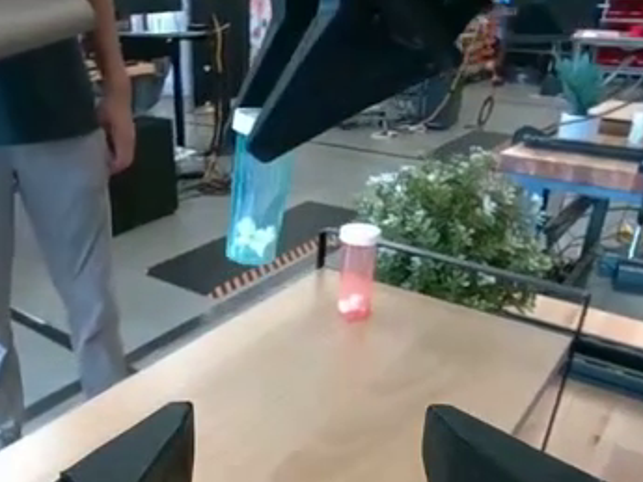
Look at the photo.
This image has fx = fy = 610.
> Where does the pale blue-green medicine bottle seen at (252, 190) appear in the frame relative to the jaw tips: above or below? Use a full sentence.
In the frame, the pale blue-green medicine bottle seen at (252, 190) is above the jaw tips.
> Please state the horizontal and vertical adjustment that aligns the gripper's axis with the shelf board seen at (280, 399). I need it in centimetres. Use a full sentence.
In the tool frame, pointing the fingers straight at the shelf board seen at (280, 399) calls for a shift of 0.2 centimetres to the left and 9.6 centimetres down.
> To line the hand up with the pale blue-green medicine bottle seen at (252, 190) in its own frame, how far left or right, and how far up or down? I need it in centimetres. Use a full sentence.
To line the gripper up with the pale blue-green medicine bottle seen at (252, 190) in its own frame, it should move 1.5 centimetres to the left and 2.5 centimetres up.
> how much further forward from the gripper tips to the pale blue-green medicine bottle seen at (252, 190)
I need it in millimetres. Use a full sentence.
Moving straight along its axis, the tool tip reaches the level of the pale blue-green medicine bottle seen at (252, 190) after 146 millimetres.
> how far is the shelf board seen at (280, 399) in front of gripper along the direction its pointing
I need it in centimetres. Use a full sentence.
Only counting the approach direction, the shelf board seen at (280, 399) is forward of the fingertip plane by 20.6 centimetres.
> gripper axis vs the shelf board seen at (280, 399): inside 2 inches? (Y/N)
N
